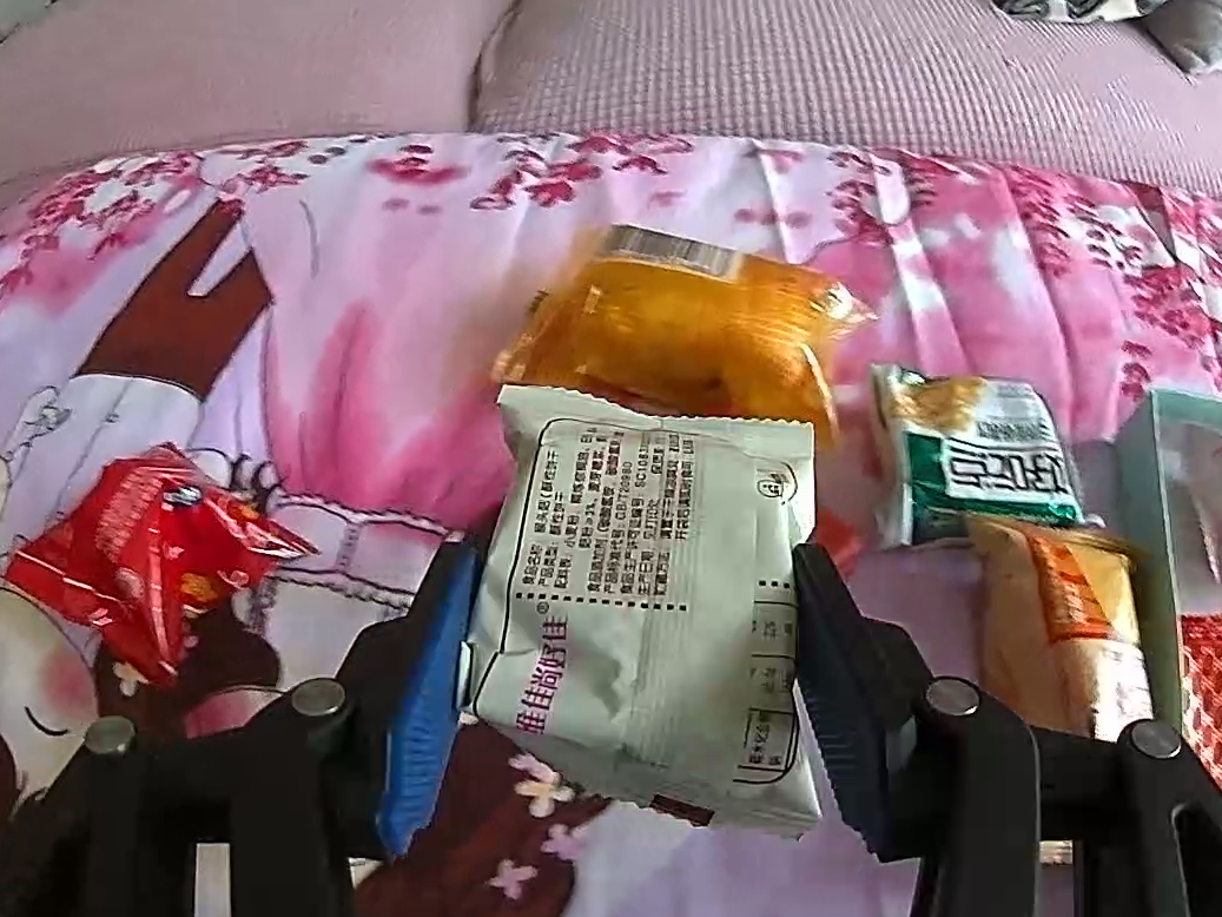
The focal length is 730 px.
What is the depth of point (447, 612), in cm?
9.7
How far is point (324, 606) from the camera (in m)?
0.194
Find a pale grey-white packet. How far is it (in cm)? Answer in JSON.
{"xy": [632, 615], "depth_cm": 10.4}
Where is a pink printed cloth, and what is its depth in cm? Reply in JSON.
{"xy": [298, 312], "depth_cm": 25.8}
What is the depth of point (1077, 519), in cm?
18.1
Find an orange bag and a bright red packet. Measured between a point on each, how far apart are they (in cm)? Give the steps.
Orange bag: at (672, 323), depth ≈ 21.7 cm
Bright red packet: at (154, 546), depth ≈ 15.6 cm
Difference across the image ≈ 14.9 cm
Depth difference = 21.7 − 15.6 = 6.1 cm
Distance = √(difference across the image² + depth difference²) = √(14.9² + 6.1²) = 16.1 cm
